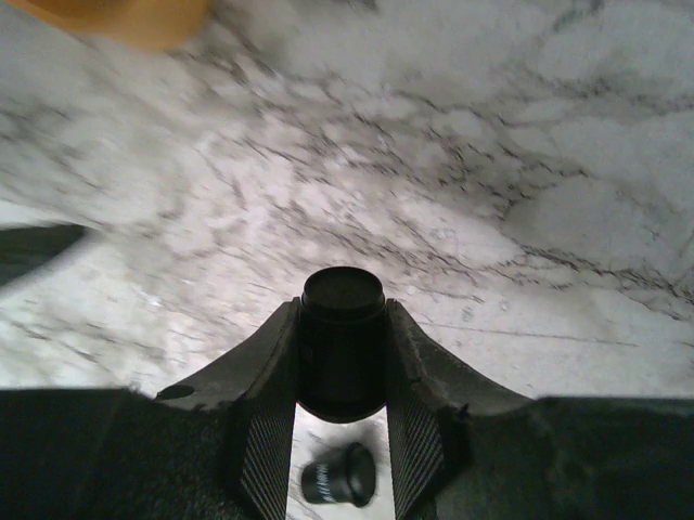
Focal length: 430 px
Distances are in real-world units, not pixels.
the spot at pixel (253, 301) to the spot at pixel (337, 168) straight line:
10 cm
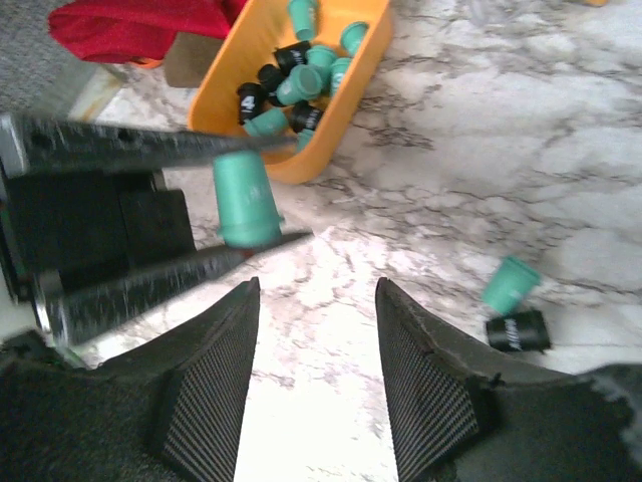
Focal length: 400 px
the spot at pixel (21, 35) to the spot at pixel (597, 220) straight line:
78 cm
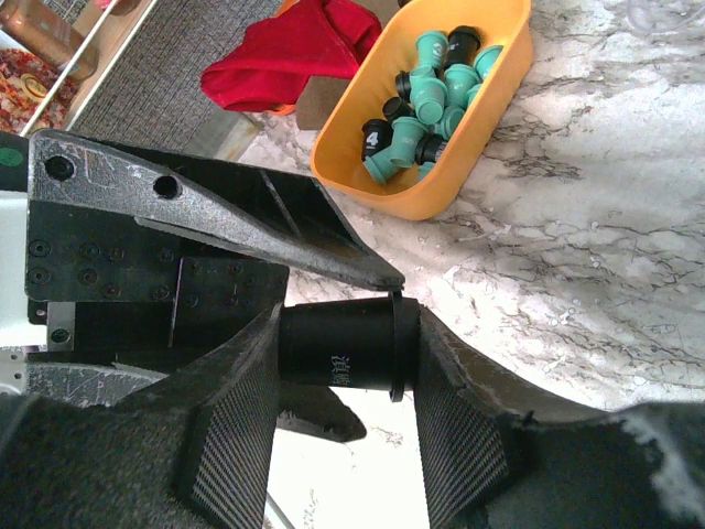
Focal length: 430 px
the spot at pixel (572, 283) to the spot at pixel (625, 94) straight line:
18 cm
